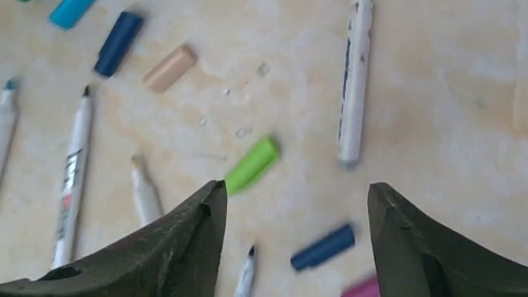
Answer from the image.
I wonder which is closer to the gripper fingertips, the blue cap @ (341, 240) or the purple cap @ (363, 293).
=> When the blue cap @ (341, 240) and the purple cap @ (363, 293) are compared by distance to the fingertips, the closer is the blue cap.
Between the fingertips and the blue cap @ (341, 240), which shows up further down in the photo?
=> The blue cap @ (341, 240) is further down in the photo.
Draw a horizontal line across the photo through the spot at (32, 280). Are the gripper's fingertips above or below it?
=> The gripper's fingertips appear above the spot at (32, 280) in the photo.
